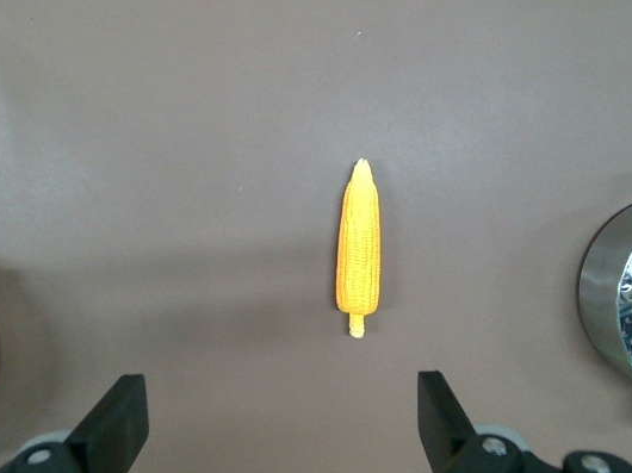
Prompt: What does the corn measure lengthwise? Measure in mm. Number only.
Response: 210

Prompt: Looking at the corn, how wide is it? Measure in mm. Number only.
Response: 49

